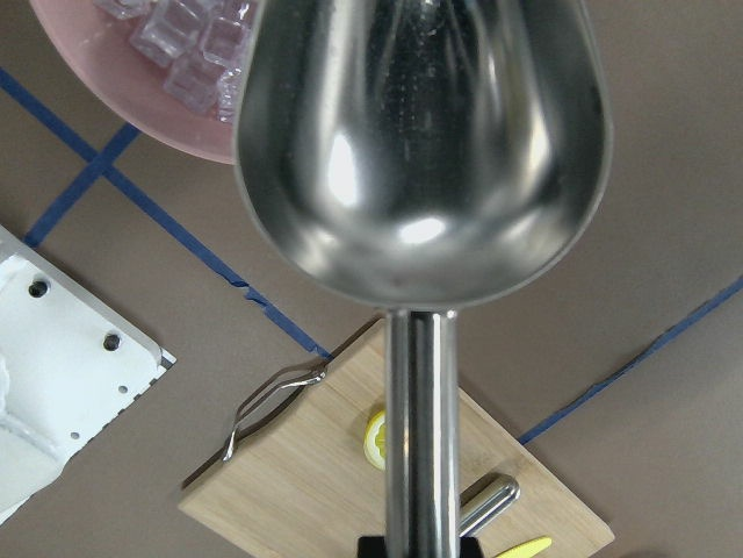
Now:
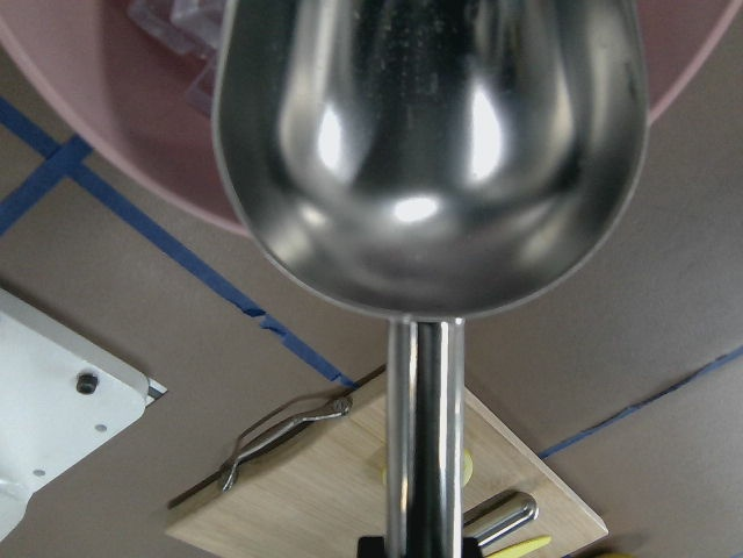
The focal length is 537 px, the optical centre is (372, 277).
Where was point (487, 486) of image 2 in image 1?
[468, 467]
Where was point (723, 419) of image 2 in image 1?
[698, 401]
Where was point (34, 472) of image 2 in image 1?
[71, 435]
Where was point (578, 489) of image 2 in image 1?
[570, 485]
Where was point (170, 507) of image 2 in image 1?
[184, 487]
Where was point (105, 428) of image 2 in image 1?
[126, 389]
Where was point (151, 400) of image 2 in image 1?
[163, 370]
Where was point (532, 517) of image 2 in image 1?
[513, 497]
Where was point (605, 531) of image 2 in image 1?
[611, 536]
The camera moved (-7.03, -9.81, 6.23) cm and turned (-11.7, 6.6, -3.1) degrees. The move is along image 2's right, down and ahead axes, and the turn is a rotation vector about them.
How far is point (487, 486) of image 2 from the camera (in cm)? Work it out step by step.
Same point in image 1: (468, 467)
Lens distortion: small
With the camera's turn undone = (468, 467) rotated by (11.7, -6.6, 3.1) degrees = (395, 352)
Parallax in y = 352 - 486 = -134 px
Pixels from centre = 352 - 277 = 75 px
Depth = (focal length * move down - pixels from centre * move ahead) / parallax = (537 * (-9.81) - 75 * 6.23) / (-134) = (-5267.97 - 467.25) / (-134) = -5735.22 / (-134) = 42.8 cm
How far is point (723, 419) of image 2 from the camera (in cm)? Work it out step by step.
Same point in image 1: (698, 401)
Lens distortion: small
With the camera's turn undone = (698, 401) rotated by (11.7, -6.6, 3.1) degrees = (607, 300)
Parallax in y = 300 - 419 = -119 px
Pixels from centre = 300 - 277 = 23 px
Depth = (focal length * move down - pixels from centre * move ahead) / parallax = (537 * (-9.81) - 23 * 6.23) / (-119) = (-5267.97 - 143.29) / (-119) = -5411.26 / (-119) = 45.5 cm
